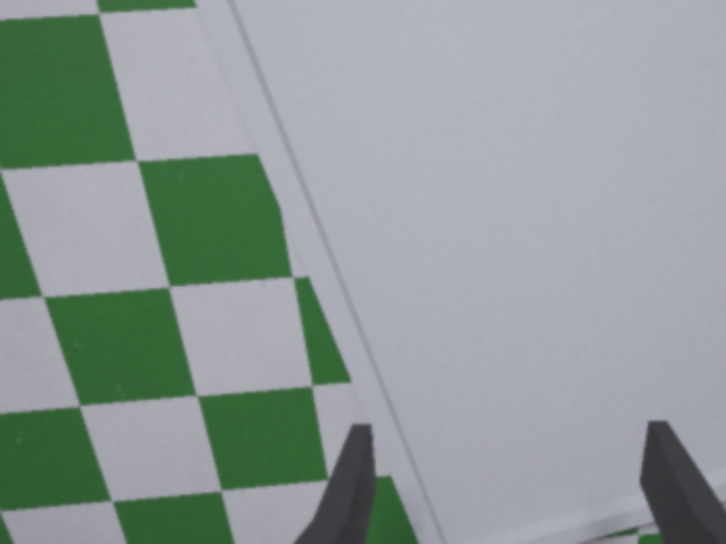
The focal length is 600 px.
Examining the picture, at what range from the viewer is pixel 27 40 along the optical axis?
0.191 metres

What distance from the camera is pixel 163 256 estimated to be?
0.671ft

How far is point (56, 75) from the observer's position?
0.634 feet

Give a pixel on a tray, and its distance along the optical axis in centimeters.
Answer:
[640, 141], 17.4 centimeters

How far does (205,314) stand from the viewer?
20.9 cm

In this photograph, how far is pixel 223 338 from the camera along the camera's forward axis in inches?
8.28

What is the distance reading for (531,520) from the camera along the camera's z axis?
0.705ft

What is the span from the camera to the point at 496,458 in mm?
209
